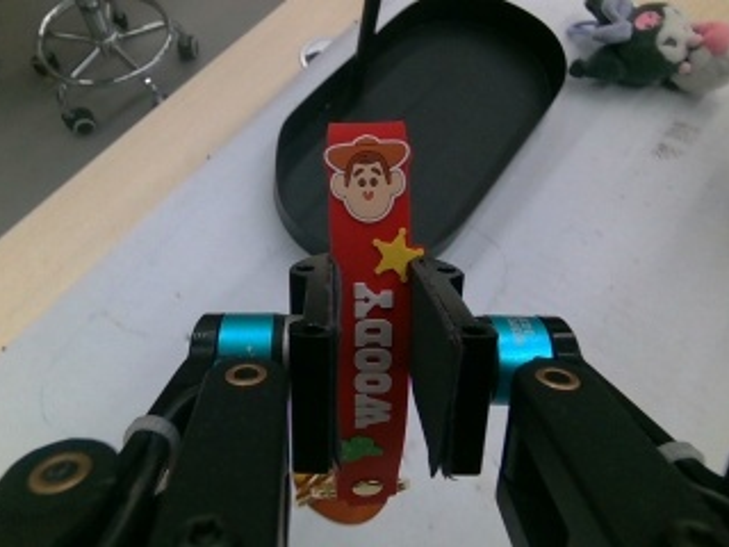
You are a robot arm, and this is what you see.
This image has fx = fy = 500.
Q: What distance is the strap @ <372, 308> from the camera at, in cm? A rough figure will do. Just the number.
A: 11
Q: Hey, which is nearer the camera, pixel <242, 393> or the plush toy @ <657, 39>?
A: pixel <242, 393>
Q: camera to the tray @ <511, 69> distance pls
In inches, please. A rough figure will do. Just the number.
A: 18
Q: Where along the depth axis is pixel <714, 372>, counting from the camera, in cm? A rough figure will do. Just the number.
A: 35
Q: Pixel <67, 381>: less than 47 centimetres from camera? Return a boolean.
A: true
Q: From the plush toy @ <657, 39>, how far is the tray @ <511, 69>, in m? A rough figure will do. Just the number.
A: 0.11
